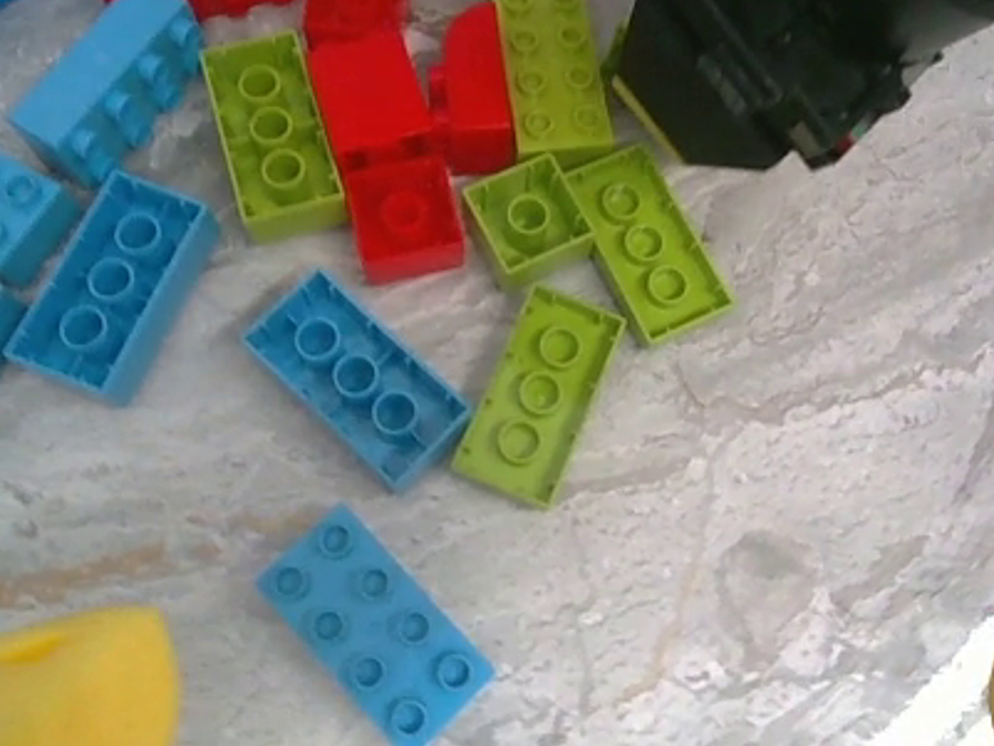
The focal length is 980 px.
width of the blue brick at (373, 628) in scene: 3.0 cm.
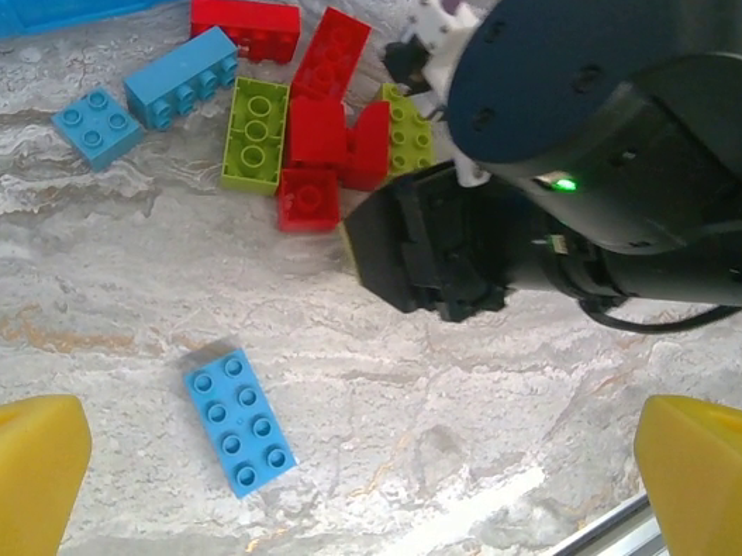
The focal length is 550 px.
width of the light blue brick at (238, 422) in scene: 3.1 cm.
